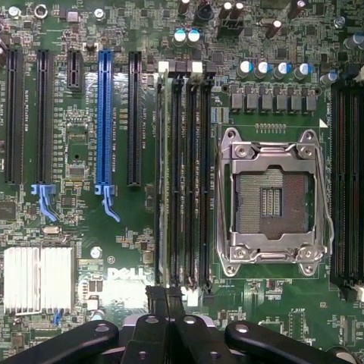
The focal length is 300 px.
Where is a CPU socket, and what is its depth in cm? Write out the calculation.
Location: (277, 198)
Endpoints: (274, 143), (274, 262)
Size in the image = 262 - 143 = 119 px
Actual size ~ 8.3 cm
Depth = focal length * actual size / size in the image = 300 * 8.3 / 119 = 20.9 cm
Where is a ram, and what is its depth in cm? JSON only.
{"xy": [165, 174], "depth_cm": 20.3}
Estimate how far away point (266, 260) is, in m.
0.204
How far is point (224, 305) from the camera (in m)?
0.208
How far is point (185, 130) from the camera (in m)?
0.207
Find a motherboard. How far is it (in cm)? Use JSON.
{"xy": [82, 227], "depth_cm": 20.5}
